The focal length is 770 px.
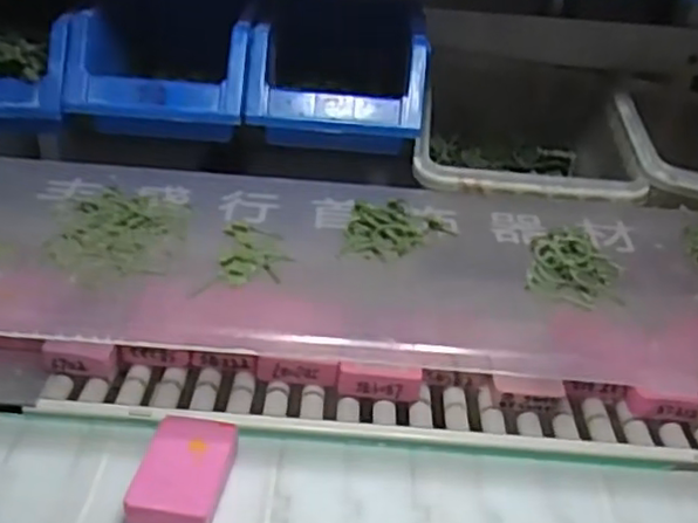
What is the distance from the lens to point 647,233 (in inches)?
19.65

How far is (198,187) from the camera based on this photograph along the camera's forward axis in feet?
1.686

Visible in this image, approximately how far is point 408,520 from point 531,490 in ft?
0.249

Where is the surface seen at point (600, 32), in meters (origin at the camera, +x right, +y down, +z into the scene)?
(0.214, -0.196, 0.657)

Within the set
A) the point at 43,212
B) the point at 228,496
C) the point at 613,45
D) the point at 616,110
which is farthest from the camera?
the point at 613,45

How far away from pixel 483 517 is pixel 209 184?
10.87 inches

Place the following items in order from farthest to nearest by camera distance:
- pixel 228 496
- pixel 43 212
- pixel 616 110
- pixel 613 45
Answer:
pixel 613 45
pixel 616 110
pixel 43 212
pixel 228 496

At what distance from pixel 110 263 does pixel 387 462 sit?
0.638 ft

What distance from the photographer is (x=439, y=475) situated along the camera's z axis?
1.434 feet

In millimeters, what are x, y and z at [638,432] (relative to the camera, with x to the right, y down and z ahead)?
(187, 110, 493)

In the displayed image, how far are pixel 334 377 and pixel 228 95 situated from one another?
8.10 inches

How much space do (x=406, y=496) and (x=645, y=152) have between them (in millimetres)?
295

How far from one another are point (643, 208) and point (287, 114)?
0.254m

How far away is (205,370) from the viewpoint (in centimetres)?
51.1

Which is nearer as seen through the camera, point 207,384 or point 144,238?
point 144,238

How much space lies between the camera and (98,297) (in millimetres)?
410

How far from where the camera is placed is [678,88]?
0.684m

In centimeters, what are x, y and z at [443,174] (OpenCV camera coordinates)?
(6.4, -5.9, 51.8)

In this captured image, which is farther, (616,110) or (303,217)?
(616,110)

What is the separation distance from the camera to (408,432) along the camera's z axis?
47.6 centimetres

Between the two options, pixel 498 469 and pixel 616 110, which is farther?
pixel 616 110

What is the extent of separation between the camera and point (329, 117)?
53.8 centimetres

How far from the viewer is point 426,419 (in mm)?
493
